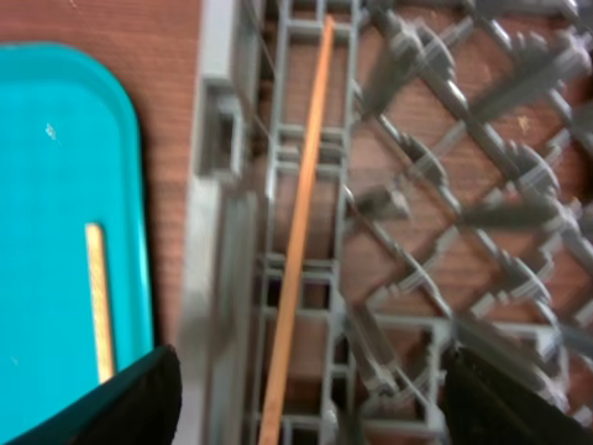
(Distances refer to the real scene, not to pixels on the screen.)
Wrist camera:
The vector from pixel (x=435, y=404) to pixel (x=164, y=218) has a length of 0.17 m.
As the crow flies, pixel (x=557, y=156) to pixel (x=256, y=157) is 0.15 m.
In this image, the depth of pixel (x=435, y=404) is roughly 0.20 m.
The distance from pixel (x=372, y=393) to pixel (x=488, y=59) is 0.18 m.
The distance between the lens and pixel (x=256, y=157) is 0.20 m.
